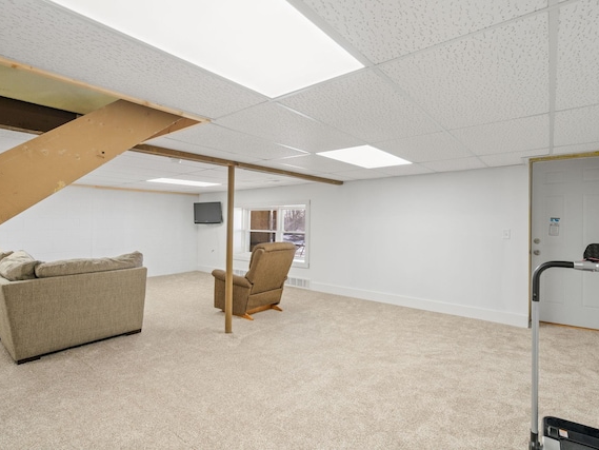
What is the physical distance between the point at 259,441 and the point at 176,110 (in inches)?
84.3

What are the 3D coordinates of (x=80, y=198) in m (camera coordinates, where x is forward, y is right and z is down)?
(6.35, -4.44, -0.54)

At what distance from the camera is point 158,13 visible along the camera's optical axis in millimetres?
1148

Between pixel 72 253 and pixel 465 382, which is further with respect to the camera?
pixel 72 253

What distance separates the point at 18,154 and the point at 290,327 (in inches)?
124

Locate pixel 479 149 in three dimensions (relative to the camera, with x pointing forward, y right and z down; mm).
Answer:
(3260, 1805, -763)

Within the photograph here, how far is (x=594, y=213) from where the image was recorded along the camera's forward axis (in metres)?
3.84

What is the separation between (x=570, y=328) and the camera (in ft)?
12.9

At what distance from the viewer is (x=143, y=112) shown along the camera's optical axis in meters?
2.05

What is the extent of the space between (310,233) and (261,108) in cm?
427

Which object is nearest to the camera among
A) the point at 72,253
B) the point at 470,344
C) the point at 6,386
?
the point at 6,386

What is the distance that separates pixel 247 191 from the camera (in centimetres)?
732

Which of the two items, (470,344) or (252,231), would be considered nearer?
(470,344)

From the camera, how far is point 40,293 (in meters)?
2.84

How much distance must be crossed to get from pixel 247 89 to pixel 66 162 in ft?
3.35

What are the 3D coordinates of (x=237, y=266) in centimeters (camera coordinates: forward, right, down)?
(731, -144, 94)

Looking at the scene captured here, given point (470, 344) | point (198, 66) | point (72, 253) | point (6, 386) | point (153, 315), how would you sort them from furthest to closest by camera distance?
1. point (72, 253)
2. point (153, 315)
3. point (470, 344)
4. point (6, 386)
5. point (198, 66)

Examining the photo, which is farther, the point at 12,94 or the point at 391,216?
the point at 391,216

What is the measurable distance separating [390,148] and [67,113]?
9.09ft

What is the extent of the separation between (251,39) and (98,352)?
3.16 m

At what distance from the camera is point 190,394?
2326 mm

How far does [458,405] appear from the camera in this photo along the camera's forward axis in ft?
7.47

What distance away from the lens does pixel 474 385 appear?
2559 millimetres
